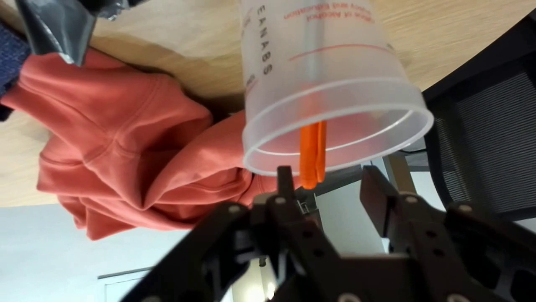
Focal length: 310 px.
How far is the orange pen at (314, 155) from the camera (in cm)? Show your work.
Real size ≈ 1.3 cm
Edge pixels: (300, 155), (325, 155)
Size in pixels = 325 - 300 = 25 px
Depth = focal length · real size / size in pixels = 310 · 1.3 / 25 = 16.1 cm
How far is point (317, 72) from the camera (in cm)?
12.9
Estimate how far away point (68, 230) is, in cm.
210.2
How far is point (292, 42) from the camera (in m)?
0.139
